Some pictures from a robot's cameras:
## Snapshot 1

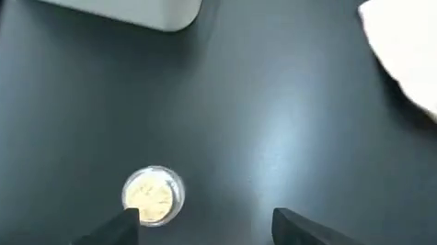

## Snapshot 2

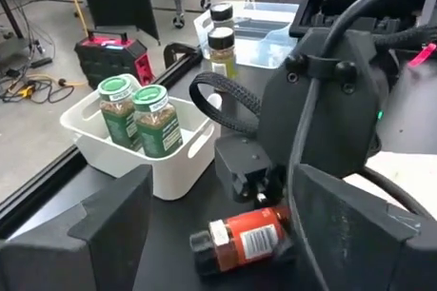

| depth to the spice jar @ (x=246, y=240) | 279 mm |
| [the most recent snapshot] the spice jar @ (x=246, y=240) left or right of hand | right |
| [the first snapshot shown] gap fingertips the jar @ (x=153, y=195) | 82 mm |
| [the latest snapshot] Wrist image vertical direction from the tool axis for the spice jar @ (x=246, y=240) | down |
